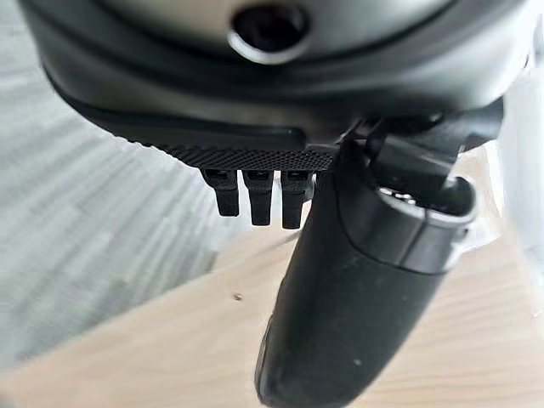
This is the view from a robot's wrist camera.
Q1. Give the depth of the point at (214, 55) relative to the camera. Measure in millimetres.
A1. 50 millimetres

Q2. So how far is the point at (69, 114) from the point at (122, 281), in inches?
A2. 23.3 inches

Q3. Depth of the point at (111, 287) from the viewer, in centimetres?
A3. 73.7 centimetres

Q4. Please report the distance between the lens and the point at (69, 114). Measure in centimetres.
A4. 85.8 centimetres

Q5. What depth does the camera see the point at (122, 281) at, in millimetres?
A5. 771 millimetres

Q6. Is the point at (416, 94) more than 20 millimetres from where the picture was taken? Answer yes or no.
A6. yes

